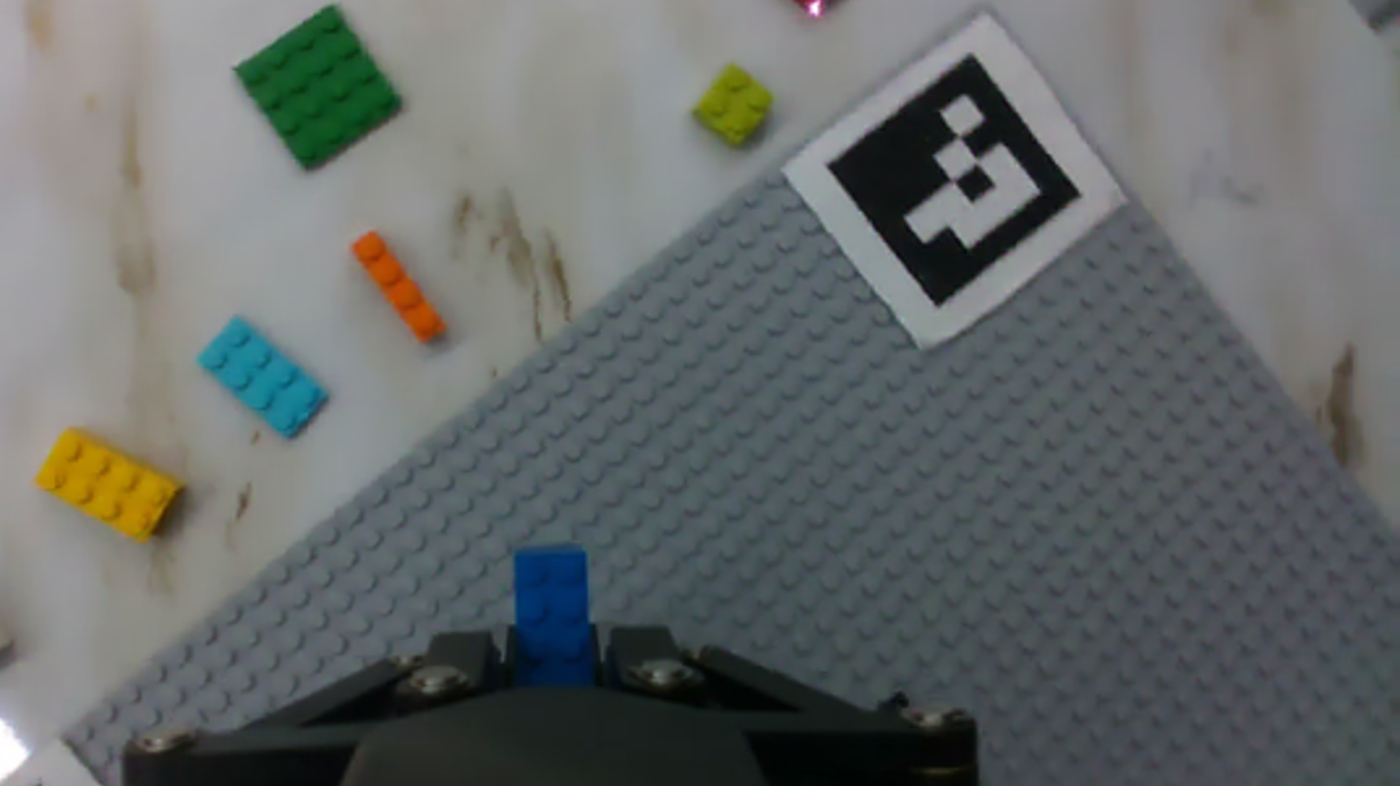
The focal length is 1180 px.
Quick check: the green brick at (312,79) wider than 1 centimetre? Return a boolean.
True
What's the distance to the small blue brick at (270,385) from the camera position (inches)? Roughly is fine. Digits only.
12
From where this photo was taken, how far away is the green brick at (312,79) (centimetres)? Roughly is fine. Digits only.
31
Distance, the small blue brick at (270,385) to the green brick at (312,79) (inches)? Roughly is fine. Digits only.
3
